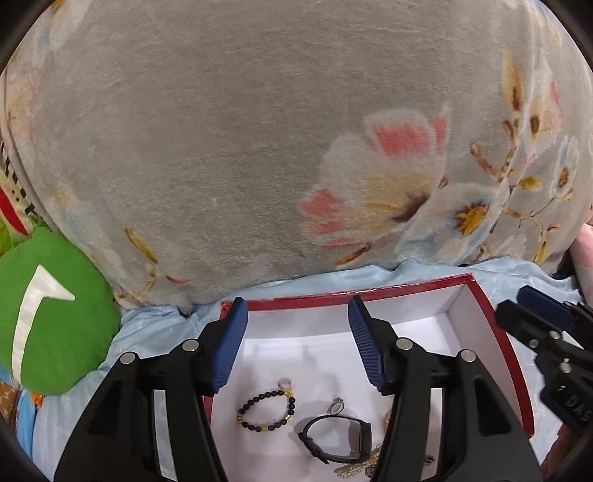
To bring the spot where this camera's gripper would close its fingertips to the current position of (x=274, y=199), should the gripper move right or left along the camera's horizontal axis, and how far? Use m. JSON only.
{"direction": "left", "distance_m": 0.023}

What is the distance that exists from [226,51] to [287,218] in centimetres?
18.5

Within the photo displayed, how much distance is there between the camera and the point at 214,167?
204 millimetres

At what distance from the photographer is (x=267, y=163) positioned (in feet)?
0.682

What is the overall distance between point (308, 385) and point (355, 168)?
0.846 ft

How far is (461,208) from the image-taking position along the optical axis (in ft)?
0.855

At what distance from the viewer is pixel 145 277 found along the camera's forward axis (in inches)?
11.95

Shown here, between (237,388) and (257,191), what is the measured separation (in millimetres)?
237

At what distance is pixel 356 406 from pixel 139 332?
1.175ft

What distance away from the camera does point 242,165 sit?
20.7 centimetres

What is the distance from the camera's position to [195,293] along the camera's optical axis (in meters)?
0.332

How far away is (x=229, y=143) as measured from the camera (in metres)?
0.190

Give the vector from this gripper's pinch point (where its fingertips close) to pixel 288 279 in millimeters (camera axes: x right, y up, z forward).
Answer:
(-11, -22, 204)

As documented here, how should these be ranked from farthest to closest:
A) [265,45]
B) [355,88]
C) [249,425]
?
[249,425] → [355,88] → [265,45]

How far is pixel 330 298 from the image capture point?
0.818ft

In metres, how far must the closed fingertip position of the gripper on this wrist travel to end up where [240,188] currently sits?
0.141

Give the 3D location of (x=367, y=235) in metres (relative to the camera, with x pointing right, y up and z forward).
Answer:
(0.091, 0.006, 0.283)

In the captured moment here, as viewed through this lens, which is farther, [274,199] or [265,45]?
[274,199]

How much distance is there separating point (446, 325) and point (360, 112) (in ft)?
1.035

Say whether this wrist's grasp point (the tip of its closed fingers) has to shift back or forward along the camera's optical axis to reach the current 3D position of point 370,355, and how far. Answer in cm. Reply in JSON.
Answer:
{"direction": "back", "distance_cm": 4.8}

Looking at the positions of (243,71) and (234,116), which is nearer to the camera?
(243,71)

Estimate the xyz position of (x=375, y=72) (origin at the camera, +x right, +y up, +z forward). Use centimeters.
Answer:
(6.8, 14.3, 14.8)

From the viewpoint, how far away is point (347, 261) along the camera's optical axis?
0.315 meters

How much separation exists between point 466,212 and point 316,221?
0.224 meters

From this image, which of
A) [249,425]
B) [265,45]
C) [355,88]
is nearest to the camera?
[265,45]

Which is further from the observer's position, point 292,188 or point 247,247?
point 247,247

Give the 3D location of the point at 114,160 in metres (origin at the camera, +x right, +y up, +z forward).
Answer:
(-0.196, 0.086, 0.177)
